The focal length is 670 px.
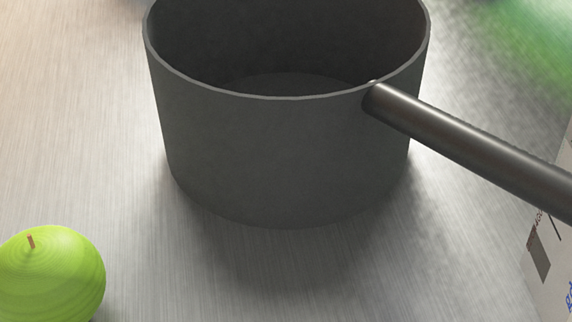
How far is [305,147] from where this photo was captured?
41.7 cm

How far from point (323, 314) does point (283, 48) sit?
26.5 cm

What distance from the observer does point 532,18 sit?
2.256 feet

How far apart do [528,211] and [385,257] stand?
11.7 cm

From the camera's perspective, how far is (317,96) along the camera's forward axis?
393mm

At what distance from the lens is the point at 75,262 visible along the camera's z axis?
0.376m

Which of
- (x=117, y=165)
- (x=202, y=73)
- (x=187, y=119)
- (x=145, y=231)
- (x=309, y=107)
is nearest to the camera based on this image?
(x=309, y=107)

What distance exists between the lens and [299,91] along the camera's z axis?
0.587m

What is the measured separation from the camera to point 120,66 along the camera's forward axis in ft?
2.049

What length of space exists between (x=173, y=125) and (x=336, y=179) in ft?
0.382

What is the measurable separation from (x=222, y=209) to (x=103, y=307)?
0.343 feet

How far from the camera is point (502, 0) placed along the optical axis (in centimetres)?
71.6

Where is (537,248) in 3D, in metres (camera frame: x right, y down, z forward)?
(0.156, 0.054, 0.414)

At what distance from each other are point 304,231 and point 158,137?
0.517ft

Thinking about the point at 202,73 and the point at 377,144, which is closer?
the point at 377,144

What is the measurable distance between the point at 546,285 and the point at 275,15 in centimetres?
31.0

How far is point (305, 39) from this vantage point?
23.03 inches

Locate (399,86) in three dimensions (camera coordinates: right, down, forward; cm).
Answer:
(7.2, -4.7, 42.1)

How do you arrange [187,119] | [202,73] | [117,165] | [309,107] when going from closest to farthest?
[309,107], [187,119], [117,165], [202,73]

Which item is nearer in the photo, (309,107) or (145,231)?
(309,107)

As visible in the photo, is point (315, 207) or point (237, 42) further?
point (237, 42)

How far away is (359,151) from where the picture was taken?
435mm

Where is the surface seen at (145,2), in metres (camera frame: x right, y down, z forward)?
(-0.152, -0.170, 0.716)
